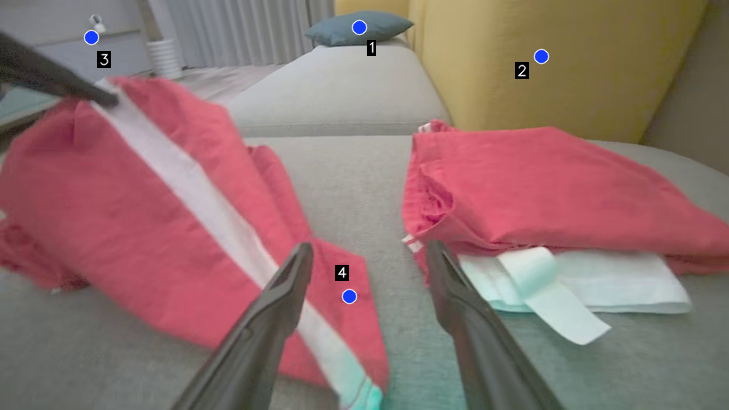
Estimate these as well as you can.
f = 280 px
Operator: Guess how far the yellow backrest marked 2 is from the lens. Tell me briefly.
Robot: Depth: 41.4 centimeters.
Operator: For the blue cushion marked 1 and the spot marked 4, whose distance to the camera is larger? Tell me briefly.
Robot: The blue cushion marked 1 is deeper.
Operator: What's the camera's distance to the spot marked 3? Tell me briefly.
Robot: Estimated at 193.8 centimeters.
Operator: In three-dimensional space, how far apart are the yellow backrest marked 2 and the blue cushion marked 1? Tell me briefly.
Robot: Approximately 130.4 centimeters.
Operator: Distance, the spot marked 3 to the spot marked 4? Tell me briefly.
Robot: About 304.1 centimeters, straight-line.
